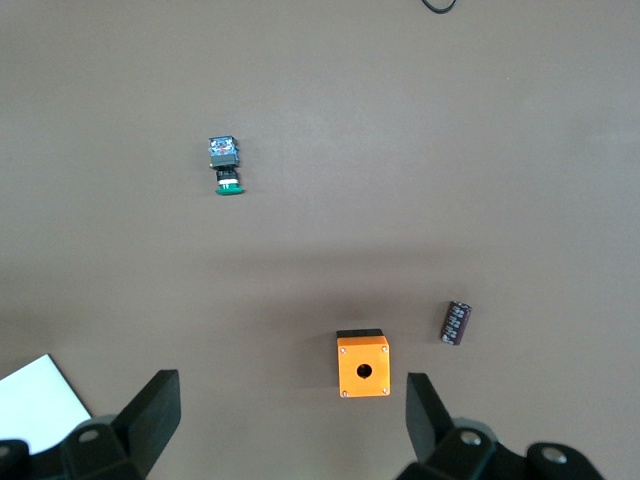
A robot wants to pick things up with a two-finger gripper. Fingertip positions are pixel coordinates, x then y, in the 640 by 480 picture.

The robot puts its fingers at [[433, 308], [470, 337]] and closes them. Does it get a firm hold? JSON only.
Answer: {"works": true}

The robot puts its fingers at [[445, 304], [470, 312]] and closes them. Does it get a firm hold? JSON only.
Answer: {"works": true}

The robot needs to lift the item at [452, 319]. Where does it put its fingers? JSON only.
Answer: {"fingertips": [[438, 316], [469, 324]]}

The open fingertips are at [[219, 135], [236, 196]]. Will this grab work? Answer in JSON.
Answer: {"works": true}

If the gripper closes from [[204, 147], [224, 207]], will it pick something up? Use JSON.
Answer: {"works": false, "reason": "slips"}

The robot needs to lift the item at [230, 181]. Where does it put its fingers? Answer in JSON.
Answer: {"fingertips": [[207, 168], [247, 164]]}

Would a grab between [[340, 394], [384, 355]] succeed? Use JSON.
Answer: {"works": false, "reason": "finger_hits_object"}

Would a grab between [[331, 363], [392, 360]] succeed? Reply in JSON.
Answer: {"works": true}

